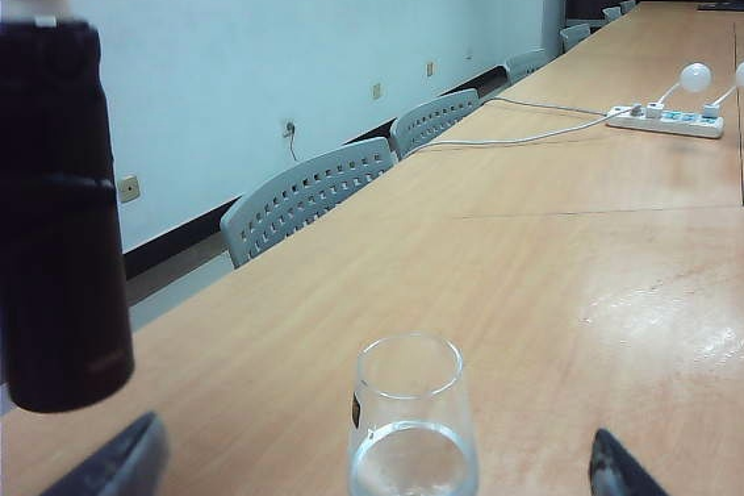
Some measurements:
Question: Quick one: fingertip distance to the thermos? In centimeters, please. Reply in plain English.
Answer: Close to 26.0 cm.

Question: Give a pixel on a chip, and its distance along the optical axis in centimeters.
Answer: This photo doesn't show any chip.

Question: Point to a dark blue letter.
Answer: I can't answer that: there isn't a dark blue letter in the photo.

